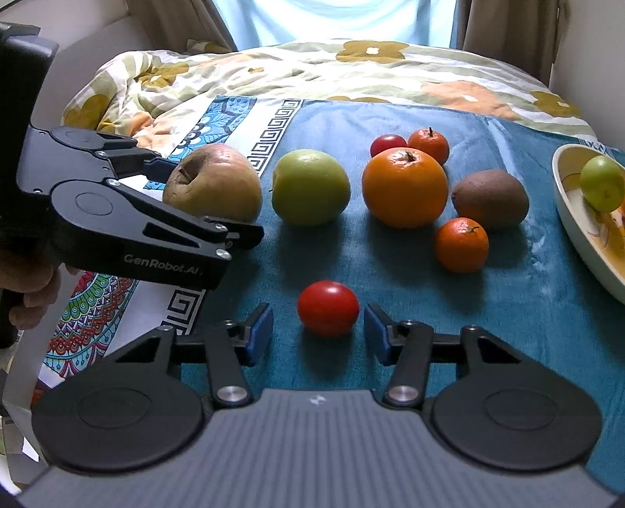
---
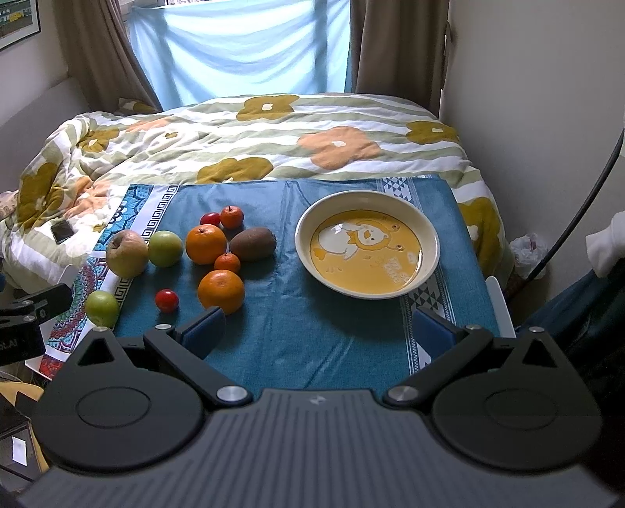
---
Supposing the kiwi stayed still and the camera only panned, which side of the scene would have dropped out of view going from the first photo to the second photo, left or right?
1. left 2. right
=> 1
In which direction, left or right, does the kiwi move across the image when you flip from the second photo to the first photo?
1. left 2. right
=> 2
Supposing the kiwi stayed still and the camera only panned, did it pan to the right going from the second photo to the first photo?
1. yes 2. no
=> 2
